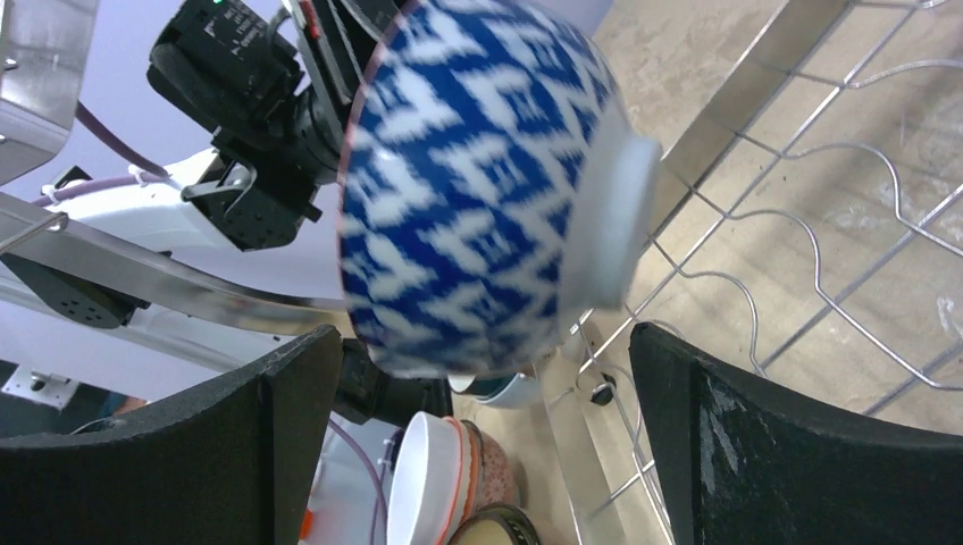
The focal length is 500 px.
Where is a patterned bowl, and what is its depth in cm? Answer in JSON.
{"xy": [496, 175], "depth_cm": 9.7}
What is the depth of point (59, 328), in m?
0.75
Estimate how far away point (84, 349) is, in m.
0.77
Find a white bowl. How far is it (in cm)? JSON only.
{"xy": [429, 454], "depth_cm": 34.8}
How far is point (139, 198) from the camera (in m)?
0.35
